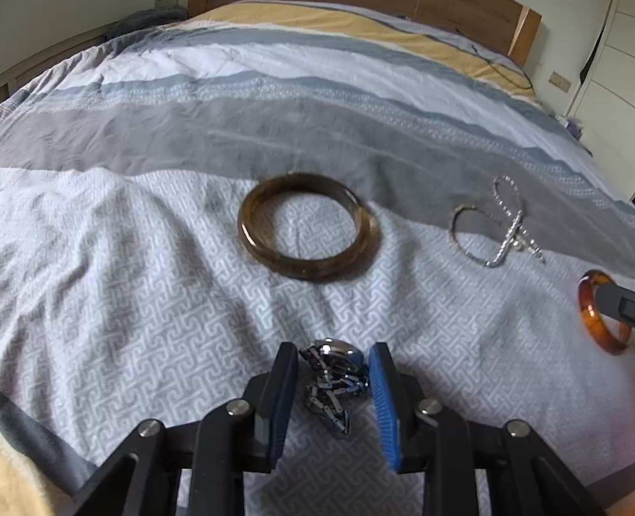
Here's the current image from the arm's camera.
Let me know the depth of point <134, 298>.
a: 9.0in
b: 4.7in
b
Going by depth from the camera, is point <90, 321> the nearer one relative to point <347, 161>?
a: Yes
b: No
a
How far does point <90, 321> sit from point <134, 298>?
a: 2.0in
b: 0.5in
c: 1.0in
c
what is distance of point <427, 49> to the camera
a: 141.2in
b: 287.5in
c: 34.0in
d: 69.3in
c
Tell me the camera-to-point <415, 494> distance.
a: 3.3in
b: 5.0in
a
